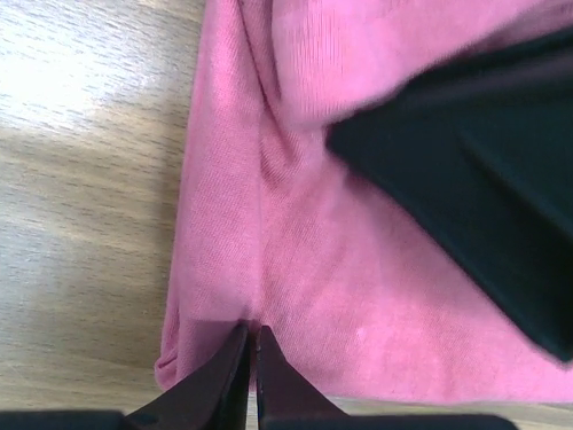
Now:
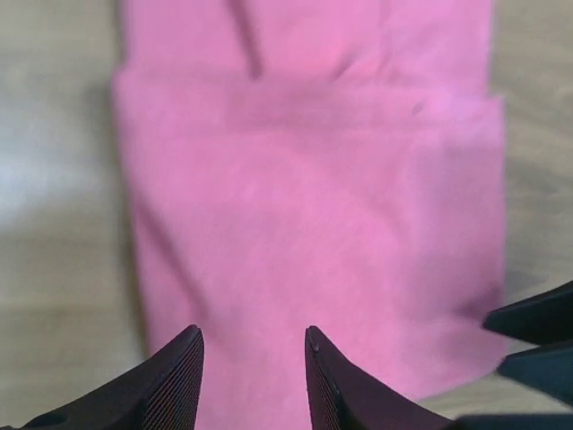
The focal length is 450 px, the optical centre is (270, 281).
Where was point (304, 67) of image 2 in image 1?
out of view
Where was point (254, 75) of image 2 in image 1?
out of view
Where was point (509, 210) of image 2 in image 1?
out of view
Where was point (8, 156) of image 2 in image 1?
out of view
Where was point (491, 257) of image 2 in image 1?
out of view
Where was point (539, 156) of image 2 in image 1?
out of view
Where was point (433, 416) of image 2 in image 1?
on the gripper
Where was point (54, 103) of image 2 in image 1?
out of view
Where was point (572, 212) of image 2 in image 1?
out of view
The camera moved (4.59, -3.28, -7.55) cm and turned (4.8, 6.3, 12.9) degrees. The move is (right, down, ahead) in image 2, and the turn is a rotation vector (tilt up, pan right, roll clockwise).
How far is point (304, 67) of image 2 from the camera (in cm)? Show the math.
In image 1: out of view, so can't triangulate
Depth by eye ≈ 24.3 cm
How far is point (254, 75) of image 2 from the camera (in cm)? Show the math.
In image 1: out of view, so can't triangulate
Depth by eye ≈ 23.1 cm
